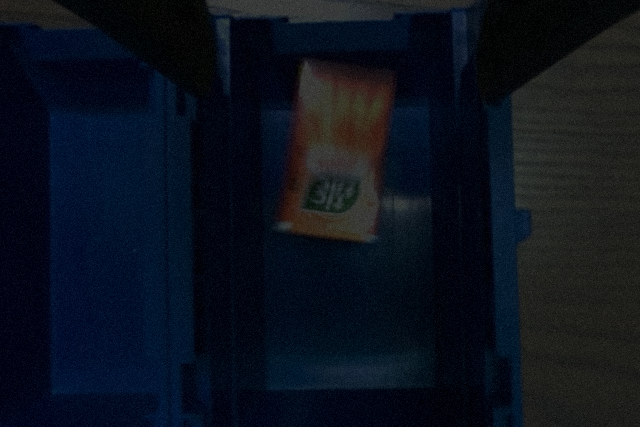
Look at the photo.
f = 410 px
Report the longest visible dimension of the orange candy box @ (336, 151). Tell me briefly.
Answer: I'd put the orange candy box @ (336, 151) at 7.2 cm.
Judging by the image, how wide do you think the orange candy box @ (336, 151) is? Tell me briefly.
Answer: Probably around 3.8 cm.
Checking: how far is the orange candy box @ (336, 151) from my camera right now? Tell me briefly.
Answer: Approximately 16.3 cm.
